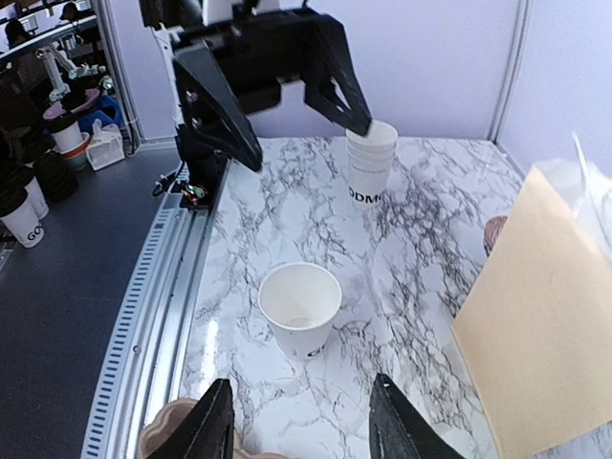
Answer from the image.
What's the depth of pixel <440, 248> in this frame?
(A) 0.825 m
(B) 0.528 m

(B) 0.528 m

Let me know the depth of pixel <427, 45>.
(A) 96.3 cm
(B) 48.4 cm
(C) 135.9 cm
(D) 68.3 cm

(D) 68.3 cm

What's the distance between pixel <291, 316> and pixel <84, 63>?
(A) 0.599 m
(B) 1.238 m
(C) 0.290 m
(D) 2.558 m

(B) 1.238 m

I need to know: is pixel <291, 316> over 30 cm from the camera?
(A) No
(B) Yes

(B) Yes

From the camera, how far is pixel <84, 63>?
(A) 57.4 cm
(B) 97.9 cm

(B) 97.9 cm

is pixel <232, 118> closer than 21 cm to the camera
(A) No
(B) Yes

(B) Yes

